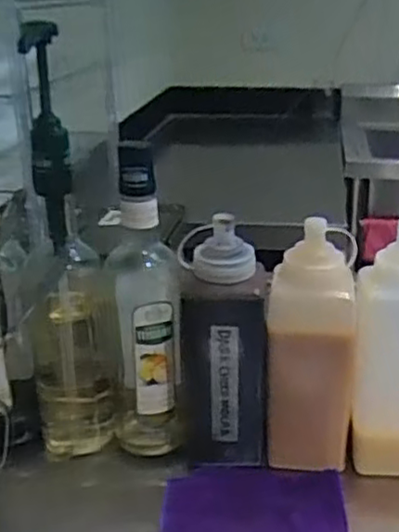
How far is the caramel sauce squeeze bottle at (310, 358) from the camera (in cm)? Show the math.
Edges: (312, 215), (307, 470)
Physical size ≈ 23.6 cm
Apparent size = √((312 − 307)² + (470 − 215)²) = 255 px
Focal length ≈ 690 px
Distance from the camera = focal length × physical size ÷ apparent size = 690 × 23.6 ÷ 255 = 63.9 cm
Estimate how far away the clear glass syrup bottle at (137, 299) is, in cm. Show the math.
Edges: (141, 141), (141, 457)
Physical size ≈ 30.3 cm
Apparent size = 457 − 141 = 316 px
Distance from the camera = focal length × physical size ÷ apparent size = 690 × 30.3 ÷ 316 = 66.2 cm
